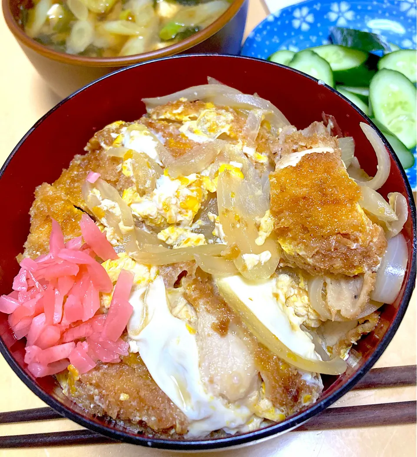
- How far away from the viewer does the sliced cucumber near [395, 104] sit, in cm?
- Looks like 30.2 centimetres.
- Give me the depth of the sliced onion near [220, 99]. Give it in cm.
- Maybe 25.3 centimetres.
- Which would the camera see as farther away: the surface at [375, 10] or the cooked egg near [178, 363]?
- That's the surface at [375, 10].
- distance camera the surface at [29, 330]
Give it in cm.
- 21.2 centimetres from the camera.
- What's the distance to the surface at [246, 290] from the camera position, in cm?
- Somewhere near 21.0 centimetres.
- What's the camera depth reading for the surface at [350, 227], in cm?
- Maybe 20.2 centimetres.
